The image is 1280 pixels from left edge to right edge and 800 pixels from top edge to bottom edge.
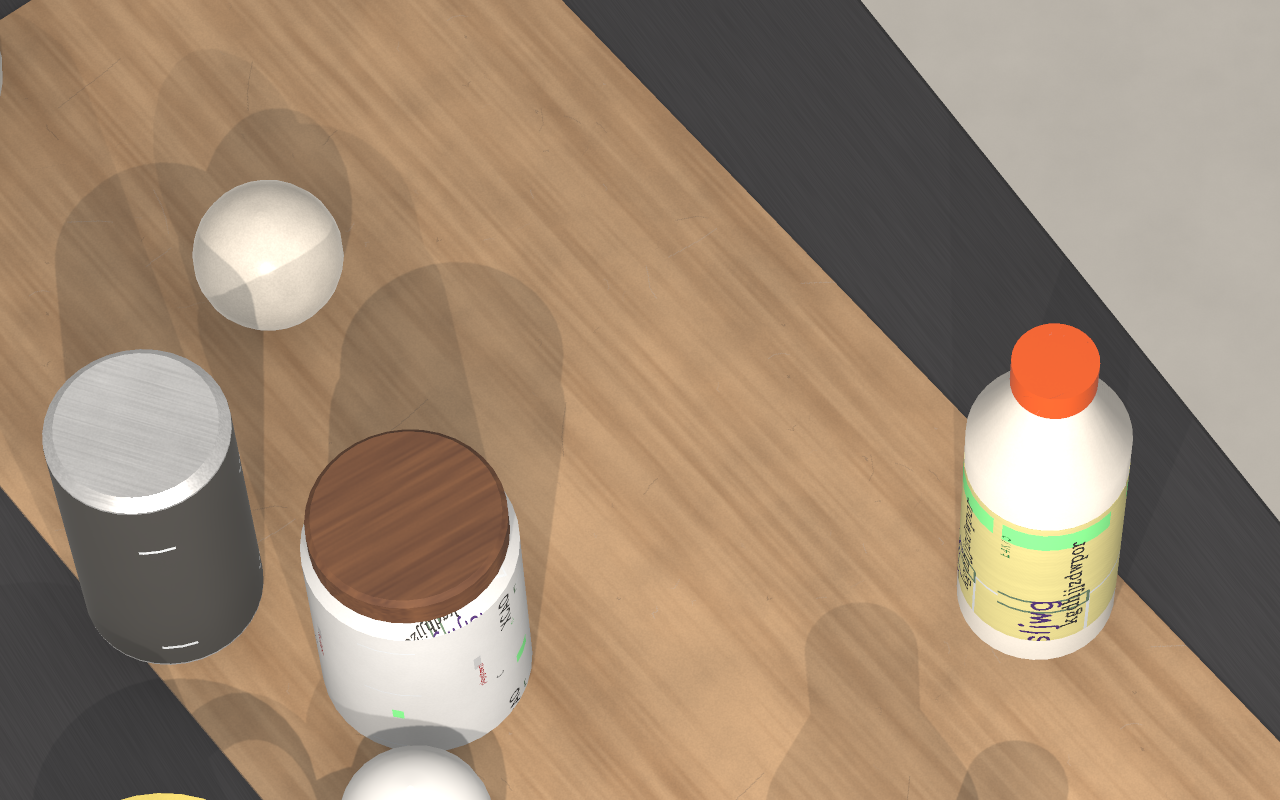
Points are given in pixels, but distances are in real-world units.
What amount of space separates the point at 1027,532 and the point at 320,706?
0.27m

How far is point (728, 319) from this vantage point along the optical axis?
1.82 metres

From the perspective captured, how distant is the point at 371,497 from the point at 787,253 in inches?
9.82

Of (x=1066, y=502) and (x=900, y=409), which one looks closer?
(x=1066, y=502)

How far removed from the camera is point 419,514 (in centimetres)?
165.4

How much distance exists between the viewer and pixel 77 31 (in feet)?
6.23

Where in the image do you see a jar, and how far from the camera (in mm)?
[416,590], 1639 mm

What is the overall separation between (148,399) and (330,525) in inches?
3.14

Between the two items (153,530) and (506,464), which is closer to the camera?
(153,530)

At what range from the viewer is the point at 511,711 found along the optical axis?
5.689 ft

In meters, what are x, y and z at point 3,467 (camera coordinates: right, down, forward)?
(-0.239, 0.025, 1.799)

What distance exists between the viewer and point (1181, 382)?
283.8cm

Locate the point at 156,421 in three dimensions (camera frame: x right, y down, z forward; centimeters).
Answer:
(-16.8, 0.7, 166.5)

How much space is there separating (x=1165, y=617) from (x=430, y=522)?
0.29 m

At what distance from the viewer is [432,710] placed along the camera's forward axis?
169.9cm

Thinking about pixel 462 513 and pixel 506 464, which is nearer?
pixel 462 513

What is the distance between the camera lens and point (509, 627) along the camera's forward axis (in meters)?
1.69

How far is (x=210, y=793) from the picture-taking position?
1730 mm

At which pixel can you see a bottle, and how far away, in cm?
(1043,499), 164.5 cm
